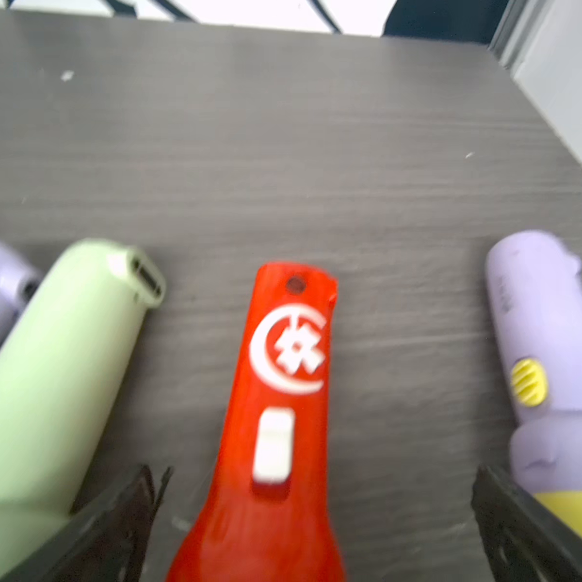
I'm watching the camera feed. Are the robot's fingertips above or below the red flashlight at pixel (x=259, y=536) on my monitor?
Above
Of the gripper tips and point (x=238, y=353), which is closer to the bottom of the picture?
The gripper tips
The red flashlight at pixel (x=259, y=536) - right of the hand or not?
No
